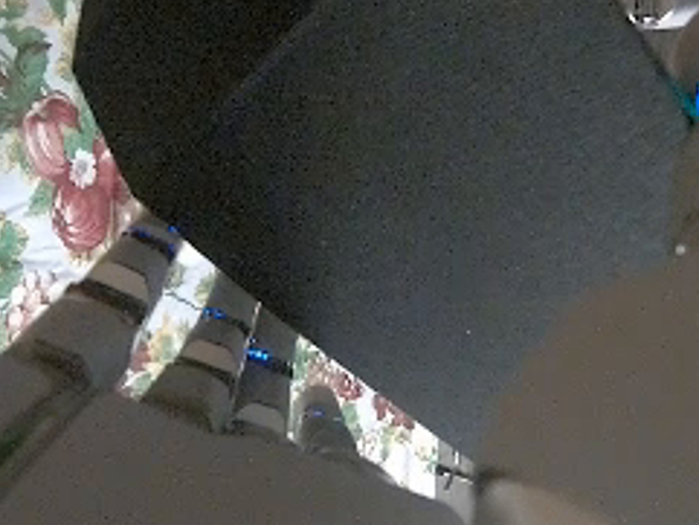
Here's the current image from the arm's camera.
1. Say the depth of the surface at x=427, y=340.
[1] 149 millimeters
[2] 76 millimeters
1
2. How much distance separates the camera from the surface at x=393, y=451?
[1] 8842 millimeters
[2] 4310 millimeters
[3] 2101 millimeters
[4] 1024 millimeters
4
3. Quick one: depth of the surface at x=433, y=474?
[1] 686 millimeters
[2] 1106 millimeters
2
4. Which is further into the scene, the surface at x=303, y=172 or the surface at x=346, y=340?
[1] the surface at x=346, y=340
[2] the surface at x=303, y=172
1
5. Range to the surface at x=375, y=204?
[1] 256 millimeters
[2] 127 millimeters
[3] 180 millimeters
2
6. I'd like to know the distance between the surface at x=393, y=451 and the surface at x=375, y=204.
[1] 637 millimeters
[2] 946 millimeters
2
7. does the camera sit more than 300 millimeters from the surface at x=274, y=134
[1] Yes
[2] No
2
